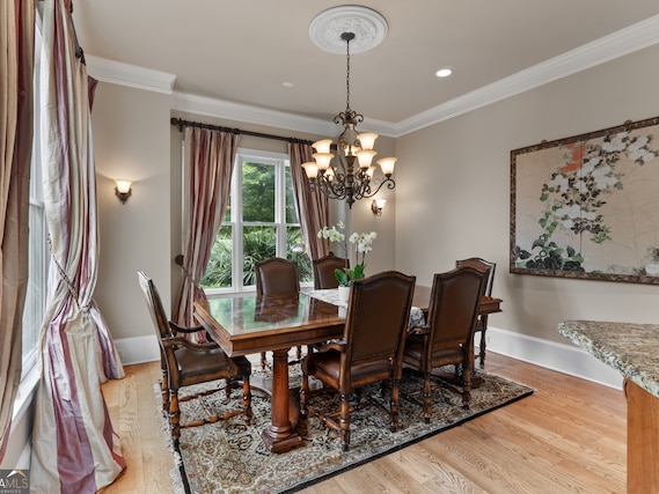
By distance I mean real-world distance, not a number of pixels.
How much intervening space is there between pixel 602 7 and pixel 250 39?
2.81 meters

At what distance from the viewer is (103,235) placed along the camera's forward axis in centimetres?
358

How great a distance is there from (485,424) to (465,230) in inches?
101

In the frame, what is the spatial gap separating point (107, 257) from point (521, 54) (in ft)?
15.0

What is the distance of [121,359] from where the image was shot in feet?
12.1

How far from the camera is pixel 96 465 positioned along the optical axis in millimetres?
1863

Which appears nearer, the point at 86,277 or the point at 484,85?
the point at 86,277

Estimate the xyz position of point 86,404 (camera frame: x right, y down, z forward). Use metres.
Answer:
(-1.35, 0.87, 1.93)

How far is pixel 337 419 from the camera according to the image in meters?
2.47

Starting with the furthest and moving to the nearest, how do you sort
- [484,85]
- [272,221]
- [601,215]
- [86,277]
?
[272,221], [484,85], [601,215], [86,277]

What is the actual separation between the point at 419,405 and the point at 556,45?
341 cm

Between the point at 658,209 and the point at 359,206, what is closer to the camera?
the point at 658,209

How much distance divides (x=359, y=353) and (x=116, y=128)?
3.36m

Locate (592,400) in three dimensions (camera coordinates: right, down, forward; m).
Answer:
(2.18, 1.28, 2.93)

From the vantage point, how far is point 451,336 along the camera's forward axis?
8.59 feet

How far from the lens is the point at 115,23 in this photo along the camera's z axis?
286 cm

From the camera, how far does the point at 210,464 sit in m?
2.08

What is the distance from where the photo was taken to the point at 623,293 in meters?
3.13

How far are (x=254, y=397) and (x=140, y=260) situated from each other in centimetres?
194

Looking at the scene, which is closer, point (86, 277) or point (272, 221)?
point (86, 277)

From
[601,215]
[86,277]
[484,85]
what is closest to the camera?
[86,277]

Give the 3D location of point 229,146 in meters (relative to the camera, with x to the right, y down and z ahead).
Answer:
(-1.27, -1.28, 4.45)

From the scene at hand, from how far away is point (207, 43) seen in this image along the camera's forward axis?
315 cm
